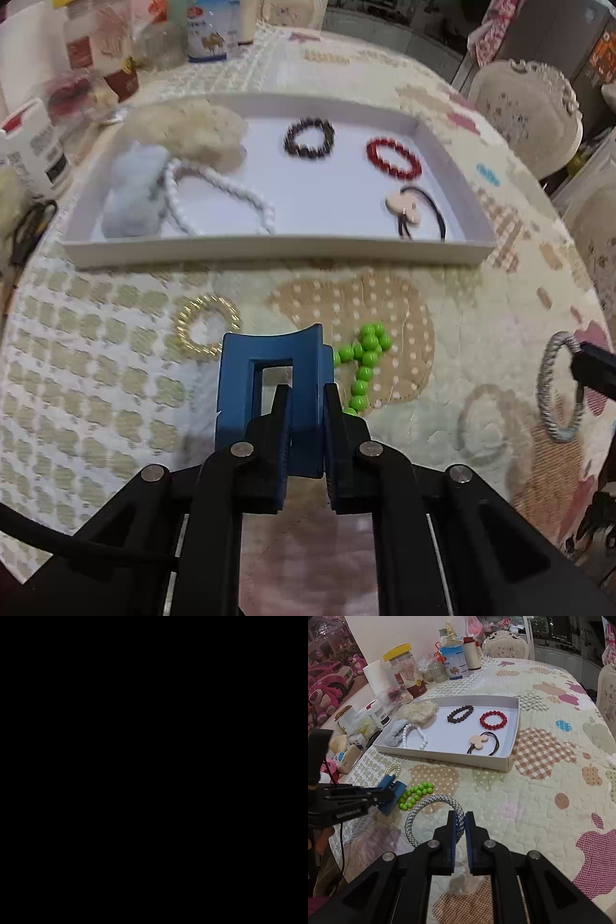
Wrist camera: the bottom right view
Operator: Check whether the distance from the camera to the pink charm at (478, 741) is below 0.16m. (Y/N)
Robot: N.
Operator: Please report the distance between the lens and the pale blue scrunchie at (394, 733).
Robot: 32.1cm.
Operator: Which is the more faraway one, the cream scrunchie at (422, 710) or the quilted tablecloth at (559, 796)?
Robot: The cream scrunchie.
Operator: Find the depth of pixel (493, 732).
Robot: 28.8cm.
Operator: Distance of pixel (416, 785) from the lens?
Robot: 25.4cm.
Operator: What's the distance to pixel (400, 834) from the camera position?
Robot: 20.1cm.
